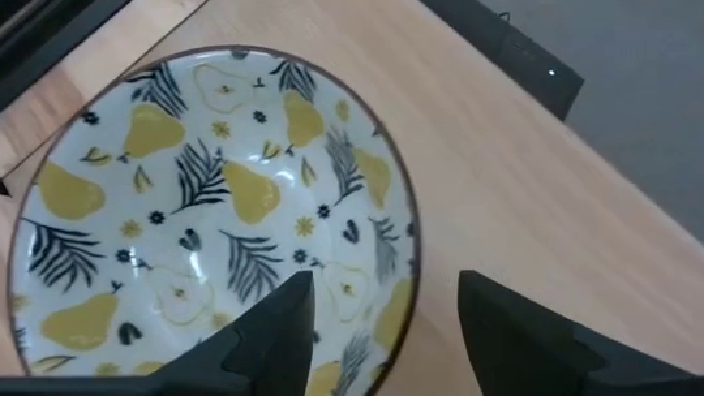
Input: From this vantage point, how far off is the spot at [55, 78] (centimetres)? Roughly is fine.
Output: 39 centimetres
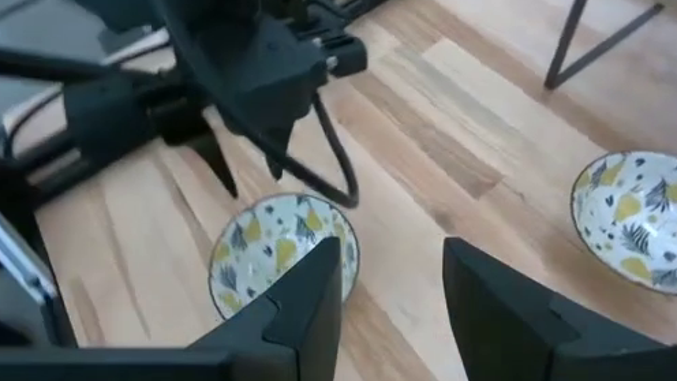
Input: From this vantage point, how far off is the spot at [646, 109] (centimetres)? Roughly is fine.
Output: 43 centimetres
